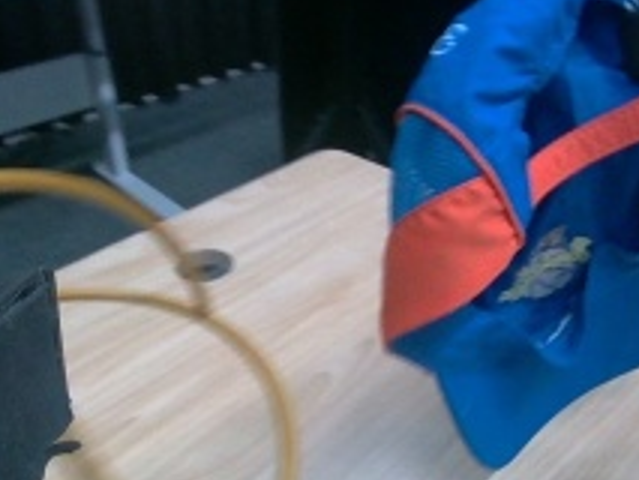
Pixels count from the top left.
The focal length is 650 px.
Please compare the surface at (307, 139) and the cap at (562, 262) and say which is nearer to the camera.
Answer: Looks like the cap at (562, 262).
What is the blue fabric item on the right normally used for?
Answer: Wearing on the head
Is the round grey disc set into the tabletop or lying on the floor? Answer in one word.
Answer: Tabletop
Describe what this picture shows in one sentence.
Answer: A blue and orange cap is seen above a light wooden table, with blurry yellow curved loops and a dark object on the left.
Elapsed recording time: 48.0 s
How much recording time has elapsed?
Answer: The elapsed recording time is 48.0 s.
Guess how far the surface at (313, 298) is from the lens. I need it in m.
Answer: Estimated at 0.520 m.
